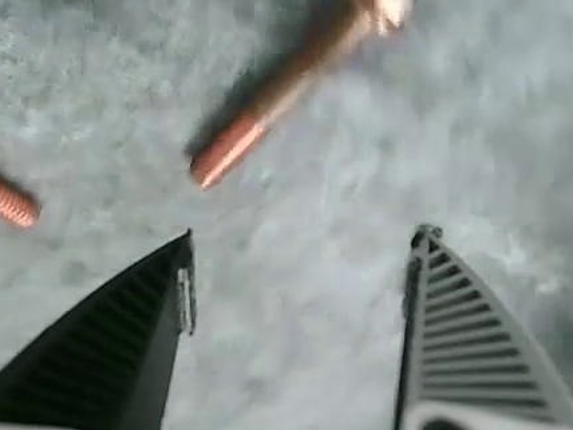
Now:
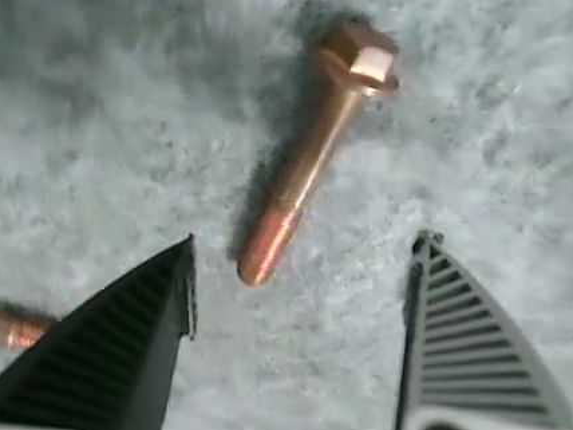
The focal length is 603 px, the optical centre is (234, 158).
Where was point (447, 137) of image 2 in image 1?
[425, 97]
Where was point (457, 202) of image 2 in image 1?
[410, 162]
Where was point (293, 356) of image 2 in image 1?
[212, 268]
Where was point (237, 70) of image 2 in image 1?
out of view
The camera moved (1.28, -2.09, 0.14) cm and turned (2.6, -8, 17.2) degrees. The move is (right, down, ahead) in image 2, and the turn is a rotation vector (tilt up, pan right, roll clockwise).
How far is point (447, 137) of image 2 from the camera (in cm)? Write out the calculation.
In image 1: (425, 97)
Lens distortion: small
With the camera's turn undone = (425, 97) rotated by (-2.6, 8, -17.2) degrees = (495, 52)
Shift in y = 52 − 137 = -85 px
Pixels from centre = 52 − 158 = -106 px
Depth = (focal length × move down − pixels from centre × move ahead) ÷ shift = (603 × (-2.09) − (-106) × 0.14) ÷ (-85) = (-1260.27 − (-14.84)) ÷ (-85) = -1245.43 ÷ (-85) = 14.7 cm
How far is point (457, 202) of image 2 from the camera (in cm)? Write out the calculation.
In image 1: (410, 162)
Lens distortion: small
With the camera's turn undone = (410, 162) rotated by (-2.6, 8, -17.2) degrees = (501, 122)
Shift in y = 122 − 202 = -80 px
Pixels from centre = 122 − 158 = -36 px
Depth = (focal length × move down − pixels from centre × move ahead) ÷ shift = (603 × (-2.09) − (-36) × 0.14) ÷ (-80) = (-1260.27 − (-5.04)) ÷ (-80) = -1255.23 ÷ (-80) = 15.7 cm
